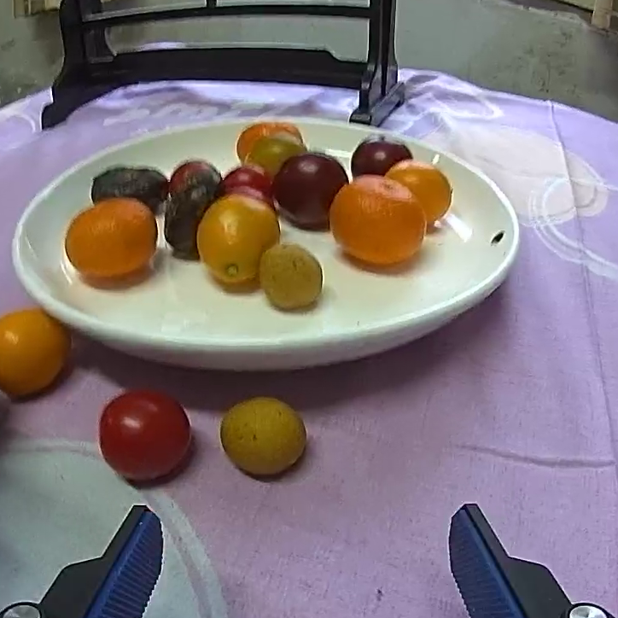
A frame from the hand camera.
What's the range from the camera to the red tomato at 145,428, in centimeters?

16.0 centimeters

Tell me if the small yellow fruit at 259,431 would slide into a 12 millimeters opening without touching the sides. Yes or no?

No

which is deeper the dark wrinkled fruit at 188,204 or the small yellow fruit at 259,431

The dark wrinkled fruit

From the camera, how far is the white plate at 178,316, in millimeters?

222 millimeters

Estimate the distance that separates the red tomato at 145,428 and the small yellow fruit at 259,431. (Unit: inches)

1.4 inches

